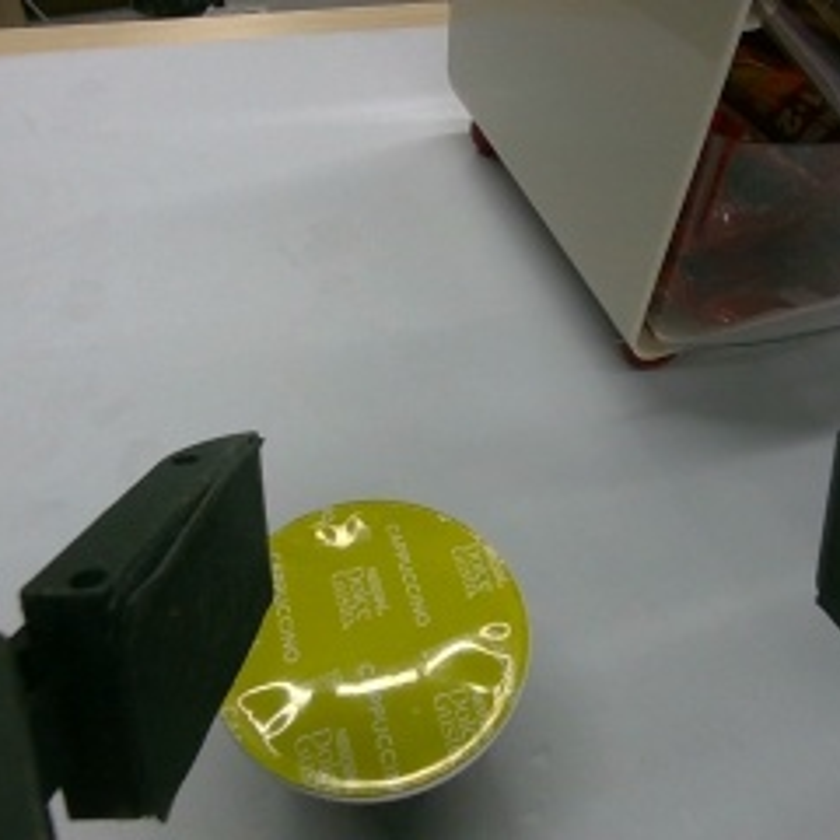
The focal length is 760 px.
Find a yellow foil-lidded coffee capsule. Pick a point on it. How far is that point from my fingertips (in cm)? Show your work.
Where the fingertips would meet: pixel (551, 471), depth: about 11.4 cm
Yellow foil-lidded coffee capsule: pixel (369, 701), depth: about 11.9 cm
Forward = object depth - fingertip depth = 11.9 - 11.4 = 0.5 cm
Right of the fingertips: about -2.8 cm
Down from the fingertips: about 3.7 cm
Total distance = sqrt(forward^2 + right^2 + down^2) = sqrt(0.5^2 + (-2.8)^2 + 3.7^2) = 4.7 cm
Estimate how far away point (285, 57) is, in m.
0.344
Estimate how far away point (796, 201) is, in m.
0.174
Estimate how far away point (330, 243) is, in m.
0.255
